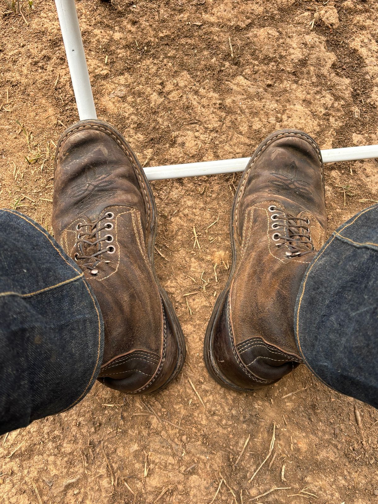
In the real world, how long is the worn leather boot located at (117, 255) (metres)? about 0.300 m
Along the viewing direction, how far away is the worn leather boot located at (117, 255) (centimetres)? about 45.4 cm
